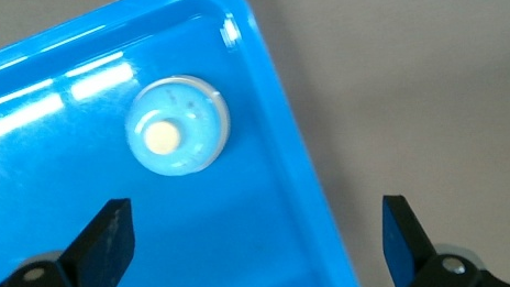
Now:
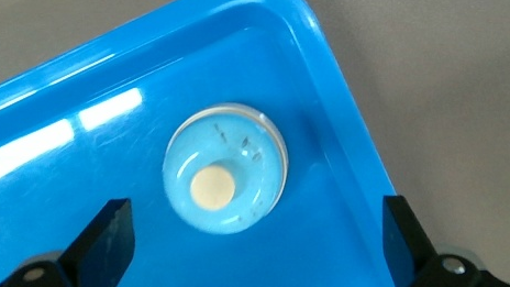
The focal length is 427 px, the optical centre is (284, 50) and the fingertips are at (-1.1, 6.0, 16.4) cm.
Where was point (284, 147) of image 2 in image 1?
[227, 113]
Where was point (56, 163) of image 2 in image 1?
[43, 116]
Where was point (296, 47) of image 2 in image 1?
[237, 36]
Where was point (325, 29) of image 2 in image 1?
[261, 23]
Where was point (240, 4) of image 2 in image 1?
out of view
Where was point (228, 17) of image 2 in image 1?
[184, 6]
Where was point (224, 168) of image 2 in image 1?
[172, 123]
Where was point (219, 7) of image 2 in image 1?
out of view
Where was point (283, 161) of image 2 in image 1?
[222, 123]
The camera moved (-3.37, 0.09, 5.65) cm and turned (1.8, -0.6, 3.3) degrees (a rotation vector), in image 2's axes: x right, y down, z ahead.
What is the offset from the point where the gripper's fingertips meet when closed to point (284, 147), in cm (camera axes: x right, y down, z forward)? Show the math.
Same point in image 1: (227, 113)
Lens distortion: small
Corrected for the turn = (227, 113) rotated by (-1.8, 0.6, -3.3) degrees = (235, 130)
Parallax in x = 235 - 284 = -49 px
Pixels from centre = 235 - 284 = -49 px
Depth = (focal length * move right - pixels from centre * move ahead) / parallax = (427 * (-3.37) - (-49) * 5.65) / (-49) = (-1438.99 - (-276.85)) / (-49) = -1162.14 / (-49) = 23.7 cm
Right of the camera = (x - centre x) * depth / focal length = (284 - 284) * 23.7 / 427 = 0.0 cm
Down from the camera = (y - centre y) * depth / focal length = (147 - 50) * 23.7 / 427 = 5.4 cm
Offset = (right, down, depth) - fingertips = (0.0, 5.4, 23.7) - (-1.1, 6.0, 16.4) = (1.1, -0.6, 7.3) cm
Would the fingertips close on that exact spot? no
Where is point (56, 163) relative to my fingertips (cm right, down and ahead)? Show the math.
Same point in image 1: (43, 116)
Lens distortion: small
Corrected for the turn = (43, 116) rotated by (-1.8, 0.6, -3.3) degrees = (52, 143)
Parallax in y = 143 - 163 = -20 px
Pixels from centre = 143 - 50 = 93 px
Depth = (focal length * move down - pixels from centre * move ahead) / parallax = (427 * 0.09 - 93 * 5.65) / (-20) = (38.43 - 525.45) / (-20) = -487.02 / (-20) = 24.4 cm
Right of the camera: about -13.2 cm
Down from the camera: about 6.5 cm
Offset = (right, down, depth) - fingertips = (-13.2, 6.5, 24.4) - (-1.1, 6.0, 16.4) = (-12.1, 0.5, 8.0) cm
Would the fingertips close on that exact spot? no
